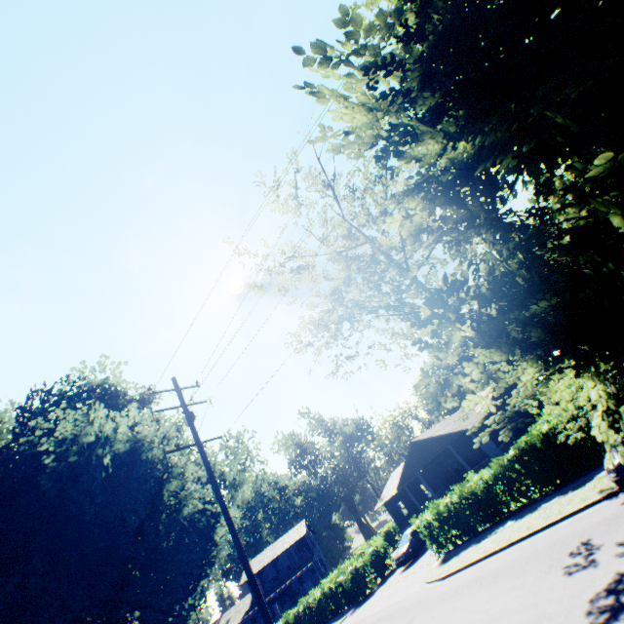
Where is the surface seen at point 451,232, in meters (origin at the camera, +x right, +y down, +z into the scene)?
(1.23, -0.70, 2.75)

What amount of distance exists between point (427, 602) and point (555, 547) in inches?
288

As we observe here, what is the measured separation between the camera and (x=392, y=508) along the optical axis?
39094 millimetres

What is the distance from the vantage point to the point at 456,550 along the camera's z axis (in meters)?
17.5

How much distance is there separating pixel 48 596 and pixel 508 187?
24.5m

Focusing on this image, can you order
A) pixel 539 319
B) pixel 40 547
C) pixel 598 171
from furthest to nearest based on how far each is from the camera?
pixel 40 547 → pixel 539 319 → pixel 598 171

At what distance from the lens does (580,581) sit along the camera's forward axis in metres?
7.62

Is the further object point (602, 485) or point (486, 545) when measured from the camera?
point (486, 545)

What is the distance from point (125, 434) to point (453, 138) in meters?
23.5

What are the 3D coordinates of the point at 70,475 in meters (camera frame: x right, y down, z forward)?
(-13.64, 9.23, 17.64)

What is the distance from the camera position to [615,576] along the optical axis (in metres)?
6.91

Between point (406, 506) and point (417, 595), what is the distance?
24.2 m

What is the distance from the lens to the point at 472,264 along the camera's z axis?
2613 mm

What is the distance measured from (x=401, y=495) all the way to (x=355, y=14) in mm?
44575

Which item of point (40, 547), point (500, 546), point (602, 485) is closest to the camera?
point (602, 485)

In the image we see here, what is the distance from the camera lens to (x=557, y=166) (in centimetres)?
227

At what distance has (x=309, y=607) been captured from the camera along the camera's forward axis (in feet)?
96.5

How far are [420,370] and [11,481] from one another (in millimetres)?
23745

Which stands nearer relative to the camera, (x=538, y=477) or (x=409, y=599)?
(x=538, y=477)

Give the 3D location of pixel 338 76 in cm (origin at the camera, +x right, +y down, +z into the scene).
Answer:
(22, -191, 253)

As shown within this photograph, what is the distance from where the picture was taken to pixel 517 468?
52.1ft

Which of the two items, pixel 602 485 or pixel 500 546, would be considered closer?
pixel 602 485

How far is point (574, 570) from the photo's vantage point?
817cm
